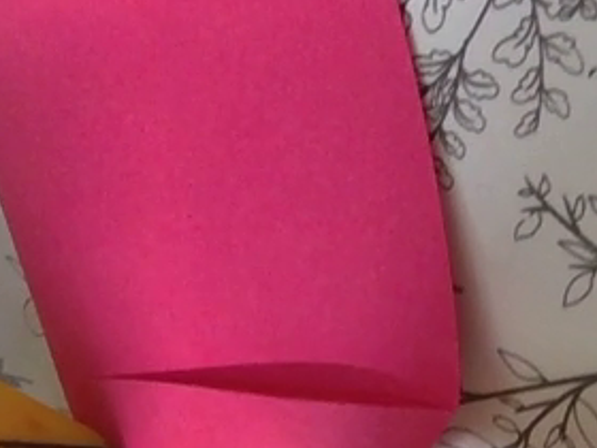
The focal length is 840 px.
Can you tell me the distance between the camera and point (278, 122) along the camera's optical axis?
109mm

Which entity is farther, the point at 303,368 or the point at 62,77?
the point at 62,77

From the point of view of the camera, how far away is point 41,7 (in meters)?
0.139

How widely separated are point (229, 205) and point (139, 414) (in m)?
0.047

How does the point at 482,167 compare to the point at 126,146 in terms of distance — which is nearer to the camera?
the point at 482,167

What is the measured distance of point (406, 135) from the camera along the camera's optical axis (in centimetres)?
9.6

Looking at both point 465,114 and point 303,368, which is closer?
point 465,114

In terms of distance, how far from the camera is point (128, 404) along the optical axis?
145 mm

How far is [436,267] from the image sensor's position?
97mm

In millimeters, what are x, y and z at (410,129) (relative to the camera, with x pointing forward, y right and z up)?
(96, 13, 11)

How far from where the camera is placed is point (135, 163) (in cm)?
13.1

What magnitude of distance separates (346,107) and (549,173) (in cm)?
2.7

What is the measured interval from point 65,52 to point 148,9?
0.91 inches

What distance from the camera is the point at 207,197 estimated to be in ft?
0.397

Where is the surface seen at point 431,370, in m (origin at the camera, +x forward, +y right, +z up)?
(0.100, 0.016, -0.018)

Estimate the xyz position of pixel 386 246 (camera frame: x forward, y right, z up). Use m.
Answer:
(0.101, 0.011, -0.003)

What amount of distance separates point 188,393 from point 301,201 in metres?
0.042

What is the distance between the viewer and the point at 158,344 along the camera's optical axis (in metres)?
0.136

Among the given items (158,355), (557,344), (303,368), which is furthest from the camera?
(158,355)

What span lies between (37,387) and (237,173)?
0.082 m

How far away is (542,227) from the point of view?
8.7cm

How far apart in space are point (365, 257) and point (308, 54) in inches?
1.02

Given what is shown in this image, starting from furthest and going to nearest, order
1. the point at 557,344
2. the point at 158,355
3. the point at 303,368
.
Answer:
the point at 158,355 > the point at 303,368 > the point at 557,344
